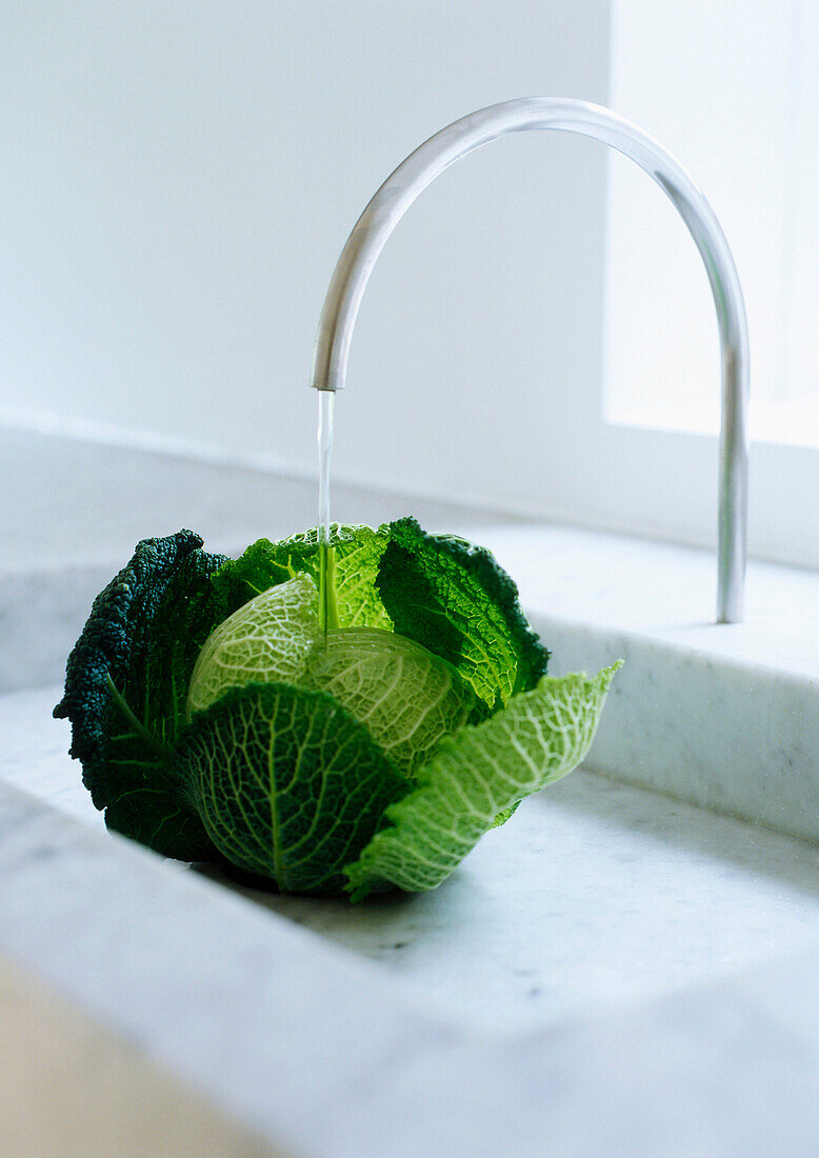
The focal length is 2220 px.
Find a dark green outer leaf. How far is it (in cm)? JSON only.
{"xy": [140, 691], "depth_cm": 114.6}
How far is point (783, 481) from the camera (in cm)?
161.2
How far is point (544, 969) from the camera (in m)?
1.060
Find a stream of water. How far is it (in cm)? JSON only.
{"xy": [325, 511], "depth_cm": 113.5}
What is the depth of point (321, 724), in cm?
102.9
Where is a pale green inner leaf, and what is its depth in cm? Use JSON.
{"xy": [482, 782], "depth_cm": 102.7}
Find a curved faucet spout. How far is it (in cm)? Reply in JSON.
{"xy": [692, 217], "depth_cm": 131.0}
